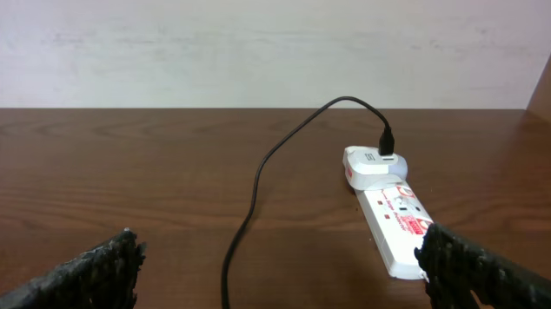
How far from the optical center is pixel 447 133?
515mm

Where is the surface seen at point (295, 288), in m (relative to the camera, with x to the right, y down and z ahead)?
(0.019, 0.124, 0.260)

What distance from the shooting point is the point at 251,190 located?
380mm

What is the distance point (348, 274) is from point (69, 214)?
1.090 feet

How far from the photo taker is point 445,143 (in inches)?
18.97

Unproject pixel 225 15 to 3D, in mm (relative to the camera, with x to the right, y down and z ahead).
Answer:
(-93, -260, 520)

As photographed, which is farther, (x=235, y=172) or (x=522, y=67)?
(x=522, y=67)

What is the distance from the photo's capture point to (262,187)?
38.3cm

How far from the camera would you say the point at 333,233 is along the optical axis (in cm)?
31.6

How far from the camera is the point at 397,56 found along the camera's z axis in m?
0.558

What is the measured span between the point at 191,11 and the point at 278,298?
1.641 ft

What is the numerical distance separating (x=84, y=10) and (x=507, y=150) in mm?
783

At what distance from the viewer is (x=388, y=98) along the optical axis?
1.981 feet

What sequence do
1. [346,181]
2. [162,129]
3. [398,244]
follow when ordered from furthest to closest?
[162,129]
[346,181]
[398,244]

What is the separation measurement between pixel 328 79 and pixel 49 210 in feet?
1.670

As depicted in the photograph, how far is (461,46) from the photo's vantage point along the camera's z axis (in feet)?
1.791

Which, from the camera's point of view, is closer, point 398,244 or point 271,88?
point 398,244

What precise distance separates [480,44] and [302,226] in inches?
20.53

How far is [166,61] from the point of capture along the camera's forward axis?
564 millimetres

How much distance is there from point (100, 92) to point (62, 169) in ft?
0.800

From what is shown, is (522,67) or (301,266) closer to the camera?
(301,266)

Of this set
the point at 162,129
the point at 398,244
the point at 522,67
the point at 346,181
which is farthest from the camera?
the point at 522,67

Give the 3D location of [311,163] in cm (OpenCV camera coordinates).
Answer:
(5.5, 1.4, 43.1)
